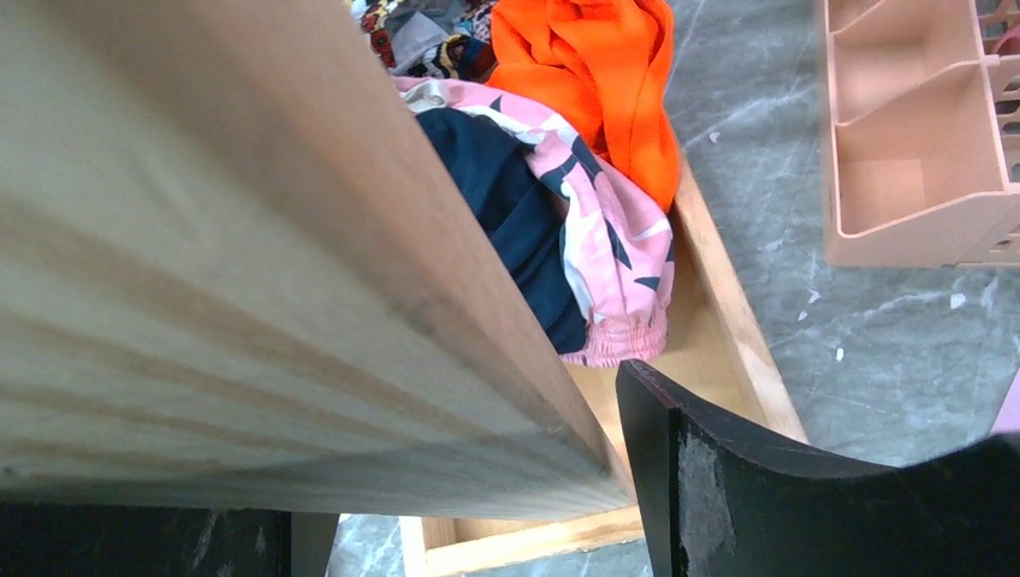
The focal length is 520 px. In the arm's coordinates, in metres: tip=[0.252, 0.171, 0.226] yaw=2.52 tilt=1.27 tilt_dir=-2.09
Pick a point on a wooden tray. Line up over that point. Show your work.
Wooden tray: at (706, 293)
Where the gripper would land: (617, 433)
Gap right in the picture ≈ 0.066 m
Gap up in the picture ≈ 0.079 m
Picture right, in the arm's axes = (cos(yaw), sin(yaw)) = (cos(2.52), sin(2.52)) = (-0.813, 0.582)
Picture up, in the arm's axes = (-sin(yaw), cos(yaw)) = (-0.582, -0.813)
Move = gap right * picture right + gap up * picture up = 0.066 * (-0.813, 0.582) + 0.079 * (-0.582, -0.813) = (-0.100, -0.026) m
New position = tip + move = (0.252, 0.171) + (-0.100, -0.026) = (0.152, 0.145) m
Length of the move = sqrt((-0.100)^2 + (-0.026)^2) = 0.103 m
Lined up before the move (within 0.02 m)? 0.103 >= 0.02, so no
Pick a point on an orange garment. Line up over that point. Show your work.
Orange garment: at (582, 48)
Where the gripper would land: (617, 433)
Gap right in the picture ≈ 0.010 m, ignoring height (the point only appears left of the landing spot because of the viewpoint)
Gap up in the picture ≈ 0.230 m
Picture right, in the arm's axes = (cos(yaw), sin(yaw)) = (cos(2.52), sin(2.52)) = (-0.813, 0.582)
Picture up, in the arm's axes = (-sin(yaw), cos(yaw)) = (-0.582, -0.813)
Move = gap right * picture right + gap up * picture up = 0.010 * (-0.813, 0.582) + 0.230 * (-0.582, -0.813) = (-0.142, -0.181) m
New position = tip + move = (0.252, 0.171) + (-0.142, -0.181) = (0.110, -0.010) m
Length of the move = sqrt((-0.142)^2 + (-0.181)^2) = 0.230 m
Lined up before the move (within 0.02 m)? 0.230 >= 0.02, so no
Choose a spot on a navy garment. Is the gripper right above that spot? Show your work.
Navy garment: at (504, 192)
Where the gripper would land: (617, 433)
Gap right in the picture ≈ -0.036 m
Gap up in the picture ≈ 0.121 m
Picture right, in the arm's axes = (cos(yaw), sin(yaw)) = (cos(2.52), sin(2.52)) = (-0.813, 0.582)
Picture up, in the arm's axes = (-sin(yaw), cos(yaw)) = (-0.582, -0.813)
Move = gap right * picture right + gap up * picture up = -0.036 * (-0.813, 0.582) + 0.121 * (-0.582, -0.813) = (-0.041, -0.119) m
New position = tip + move = (0.252, 0.171) + (-0.041, -0.119) = (0.211, 0.052) m
Length of the move = sqrt((-0.041)^2 + (-0.119)^2) = 0.126 m
Lined up (within 0.02 m)? 0.126 >= 0.02, so no
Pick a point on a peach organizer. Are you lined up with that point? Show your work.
Peach organizer: at (905, 60)
Where the gripper would land: (617, 433)
Gap right in the picture ≈ 0.213 m
Gap up in the picture ≈ 0.229 m
Picture right, in the arm's axes = (cos(yaw), sin(yaw)) = (cos(2.52), sin(2.52)) = (-0.813, 0.582)
Picture up, in the arm's axes = (-sin(yaw), cos(yaw)) = (-0.582, -0.813)
Move = gap right * picture right + gap up * picture up = 0.213 * (-0.813, 0.582) + 0.229 * (-0.582, -0.813) = (-0.306, -0.062) m
New position = tip + move = (0.252, 0.171) + (-0.306, -0.062) = (-0.054, 0.109) m
Length of the move = sqrt((-0.306)^2 + (-0.062)^2) = 0.312 m
Lined up (within 0.02 m)? 0.312 >= 0.02, so no
